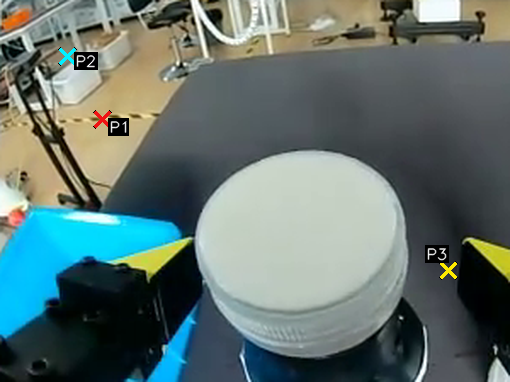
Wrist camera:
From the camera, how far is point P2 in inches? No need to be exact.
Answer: 137 in.
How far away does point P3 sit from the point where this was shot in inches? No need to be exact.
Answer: 10 in.
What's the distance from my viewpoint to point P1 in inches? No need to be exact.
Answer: 88 in.
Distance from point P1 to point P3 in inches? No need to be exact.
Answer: 93 in.
